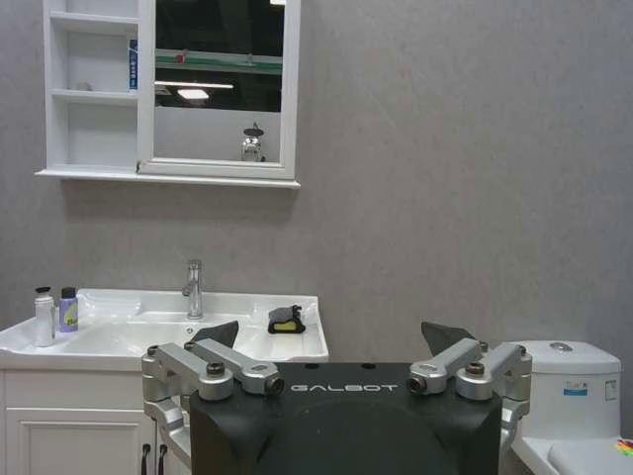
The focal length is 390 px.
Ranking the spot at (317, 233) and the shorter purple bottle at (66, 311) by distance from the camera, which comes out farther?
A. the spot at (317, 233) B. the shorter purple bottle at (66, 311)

A. the spot at (317, 233)

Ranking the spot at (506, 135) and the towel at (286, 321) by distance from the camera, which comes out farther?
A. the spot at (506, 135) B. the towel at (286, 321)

A. the spot at (506, 135)

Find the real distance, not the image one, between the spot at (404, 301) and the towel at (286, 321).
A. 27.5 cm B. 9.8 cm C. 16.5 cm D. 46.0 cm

D. 46.0 cm

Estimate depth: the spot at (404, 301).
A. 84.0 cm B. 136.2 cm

B. 136.2 cm

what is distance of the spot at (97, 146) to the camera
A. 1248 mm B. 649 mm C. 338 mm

A. 1248 mm

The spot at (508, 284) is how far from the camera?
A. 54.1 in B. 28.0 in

A. 54.1 in

